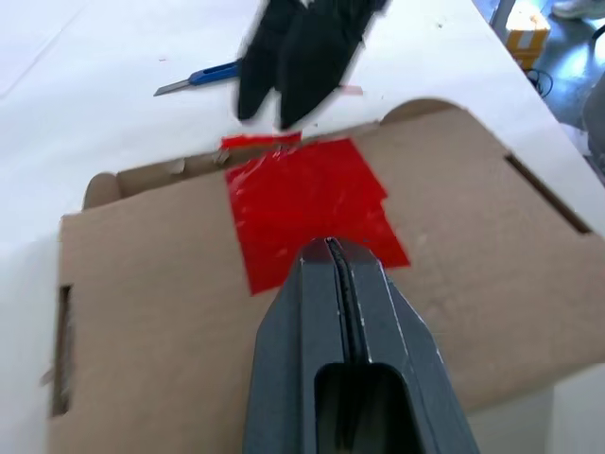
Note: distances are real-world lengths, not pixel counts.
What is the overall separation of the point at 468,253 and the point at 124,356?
0.338ft

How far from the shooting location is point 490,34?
0.322m

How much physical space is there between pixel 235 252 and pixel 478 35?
32.0cm

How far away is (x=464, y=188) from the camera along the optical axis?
133 millimetres

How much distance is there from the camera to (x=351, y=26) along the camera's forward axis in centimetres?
14.8

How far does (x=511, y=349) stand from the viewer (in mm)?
98

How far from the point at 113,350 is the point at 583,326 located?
12.8cm

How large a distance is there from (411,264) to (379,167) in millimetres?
47

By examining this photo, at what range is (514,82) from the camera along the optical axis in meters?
0.268

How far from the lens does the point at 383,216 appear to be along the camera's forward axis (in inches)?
4.93

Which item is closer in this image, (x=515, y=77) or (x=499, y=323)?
(x=499, y=323)

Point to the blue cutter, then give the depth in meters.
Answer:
(198, 79), 0.292 meters

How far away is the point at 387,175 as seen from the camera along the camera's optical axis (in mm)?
140

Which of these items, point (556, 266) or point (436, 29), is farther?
point (436, 29)

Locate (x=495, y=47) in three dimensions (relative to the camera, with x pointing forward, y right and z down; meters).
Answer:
(0.306, 0.161, -0.149)

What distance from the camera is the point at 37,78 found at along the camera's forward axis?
32.8cm

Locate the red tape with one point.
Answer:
[307,208]

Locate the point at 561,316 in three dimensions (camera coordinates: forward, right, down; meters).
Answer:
(0.100, 0.071, 0.024)

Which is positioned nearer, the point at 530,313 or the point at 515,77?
the point at 530,313
